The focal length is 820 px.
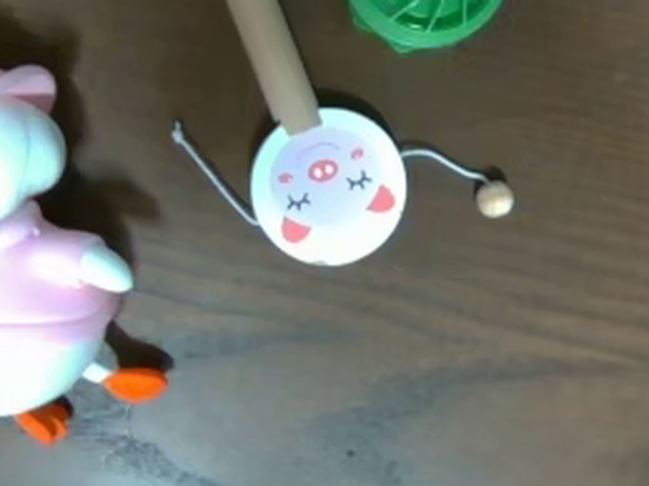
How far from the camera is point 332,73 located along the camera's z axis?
0.876 feet

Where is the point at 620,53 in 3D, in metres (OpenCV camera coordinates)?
(0.102, -0.065, 0.275)

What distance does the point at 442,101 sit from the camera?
27.1cm

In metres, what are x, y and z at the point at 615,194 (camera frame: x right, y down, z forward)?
(0.101, -0.017, 0.277)

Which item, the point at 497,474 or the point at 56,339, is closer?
the point at 56,339

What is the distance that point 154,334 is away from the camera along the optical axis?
267 mm

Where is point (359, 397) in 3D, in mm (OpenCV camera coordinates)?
(12, 52, 274)

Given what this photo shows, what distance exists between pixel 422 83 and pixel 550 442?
131 millimetres

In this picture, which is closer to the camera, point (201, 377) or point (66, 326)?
point (66, 326)

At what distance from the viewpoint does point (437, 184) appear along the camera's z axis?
27.2 cm

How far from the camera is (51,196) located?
262 mm

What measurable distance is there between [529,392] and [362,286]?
0.070m

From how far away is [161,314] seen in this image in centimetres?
26.7

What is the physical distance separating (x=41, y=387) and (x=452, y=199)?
0.459ft

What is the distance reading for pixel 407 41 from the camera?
0.248m

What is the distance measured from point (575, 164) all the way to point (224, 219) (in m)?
0.120

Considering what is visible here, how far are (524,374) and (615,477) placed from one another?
0.167ft

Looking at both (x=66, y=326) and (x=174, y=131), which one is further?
(x=174, y=131)

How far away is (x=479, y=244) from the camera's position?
27.4 cm

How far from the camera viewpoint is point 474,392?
0.908 ft

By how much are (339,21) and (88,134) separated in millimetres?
88
